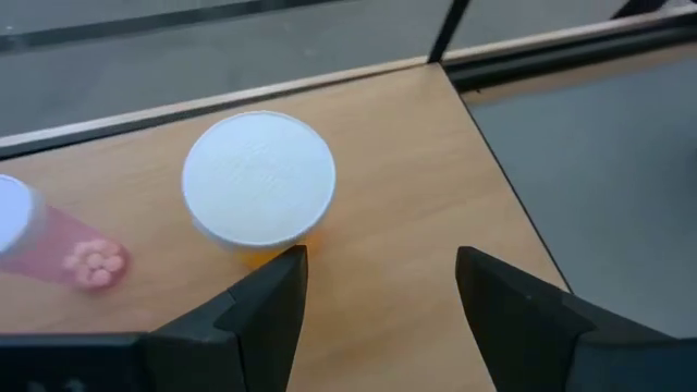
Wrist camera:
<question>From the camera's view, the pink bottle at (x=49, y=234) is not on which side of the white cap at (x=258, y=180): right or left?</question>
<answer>Right.</answer>
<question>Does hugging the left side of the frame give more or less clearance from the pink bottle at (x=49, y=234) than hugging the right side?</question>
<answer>Less.</answer>
